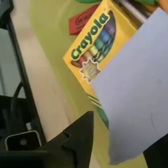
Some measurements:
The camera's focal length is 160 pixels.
(1) Given the wrist camera frame, should the end effector be moved up or down to point directly at the Crayola crayon box at (94, 47)?
Solution: up
(2) left/right distance from the fingertips to the small red eraser at (82, 20)
I need it in inches. Leave out the unit. Use signs: + is right.
Solution: -1.2
(3) Need depth of the Crayola crayon box at (94, 47) from the camera. I need it in inches. Leave out the unit.
Solution: 5.5
(4) Operator check: the Crayola crayon box at (94, 47) left or right of TCP?
Solution: left
